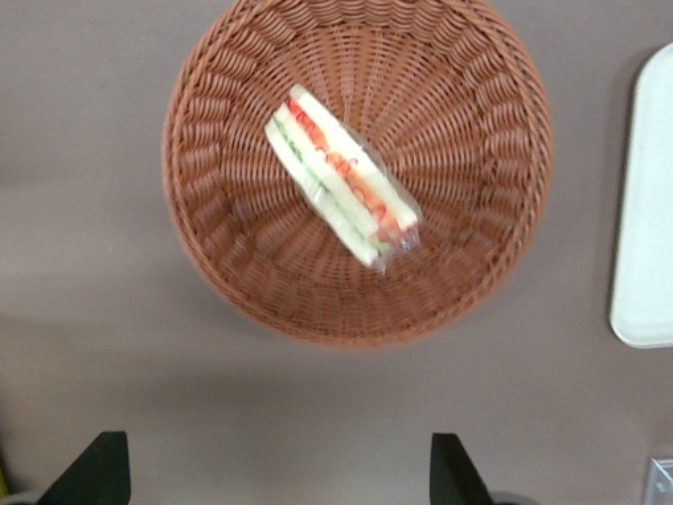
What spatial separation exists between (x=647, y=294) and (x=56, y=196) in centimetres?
54.5

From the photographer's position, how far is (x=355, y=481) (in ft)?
1.79

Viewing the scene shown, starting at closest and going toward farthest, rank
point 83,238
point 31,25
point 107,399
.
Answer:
point 31,25 < point 83,238 < point 107,399

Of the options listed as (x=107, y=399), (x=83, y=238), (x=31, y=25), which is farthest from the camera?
(x=107, y=399)

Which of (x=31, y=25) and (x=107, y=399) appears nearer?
(x=31, y=25)

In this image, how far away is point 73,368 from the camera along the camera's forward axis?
50.2 centimetres

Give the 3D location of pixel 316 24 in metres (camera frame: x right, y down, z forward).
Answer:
(-0.015, -0.172, 0.394)

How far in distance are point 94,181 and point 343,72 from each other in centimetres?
23.4

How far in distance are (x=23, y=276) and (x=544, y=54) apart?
0.50 metres

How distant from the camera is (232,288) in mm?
418

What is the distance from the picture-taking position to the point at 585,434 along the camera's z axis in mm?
528

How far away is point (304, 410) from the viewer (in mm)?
519

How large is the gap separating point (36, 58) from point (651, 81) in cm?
49.6

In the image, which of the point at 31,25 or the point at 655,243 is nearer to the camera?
the point at 31,25

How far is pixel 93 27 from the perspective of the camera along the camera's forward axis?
40.8 centimetres

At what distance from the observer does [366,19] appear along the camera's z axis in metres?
0.39

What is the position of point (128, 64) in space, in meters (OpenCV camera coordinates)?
(-0.169, -0.153, 0.417)

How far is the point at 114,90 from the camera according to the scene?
0.42m

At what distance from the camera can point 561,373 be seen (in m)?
0.51

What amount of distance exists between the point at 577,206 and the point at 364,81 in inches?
8.51

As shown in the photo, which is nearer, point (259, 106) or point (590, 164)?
point (259, 106)

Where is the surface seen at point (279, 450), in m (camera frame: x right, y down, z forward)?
(-0.061, 0.210, 0.534)

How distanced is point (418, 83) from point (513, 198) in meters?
0.12
